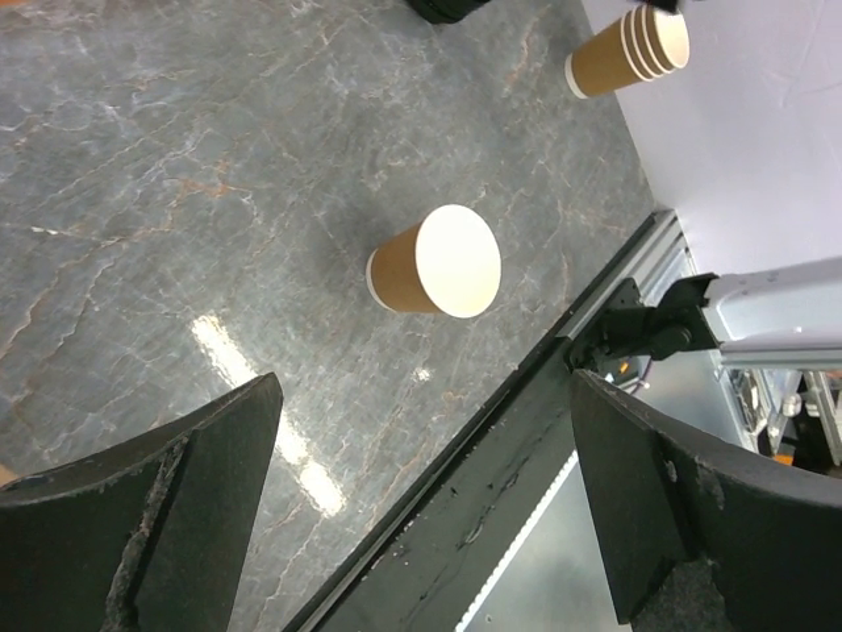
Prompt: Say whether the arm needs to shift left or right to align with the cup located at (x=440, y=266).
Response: Right

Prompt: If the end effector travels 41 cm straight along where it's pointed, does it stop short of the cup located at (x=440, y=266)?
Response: No

